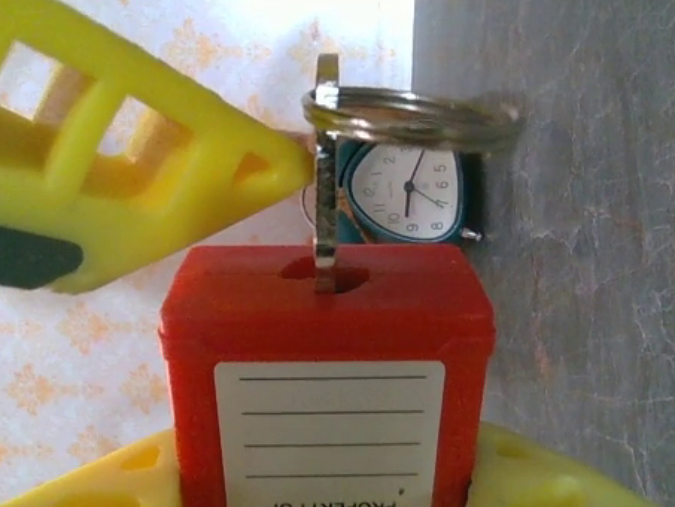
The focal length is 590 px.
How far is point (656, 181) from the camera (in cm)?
19.2
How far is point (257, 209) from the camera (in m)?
0.07
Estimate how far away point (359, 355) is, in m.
0.07
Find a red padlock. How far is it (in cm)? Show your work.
Pixel: (327, 376)
Endpoints: (176, 417), (479, 417)
Apparent span = 479 - 176 = 303 px
Actual span ~ 3.6 cm
Depth = focal length * actual span / apparent span = 590 * 3.6 / 303 = 7.0 cm
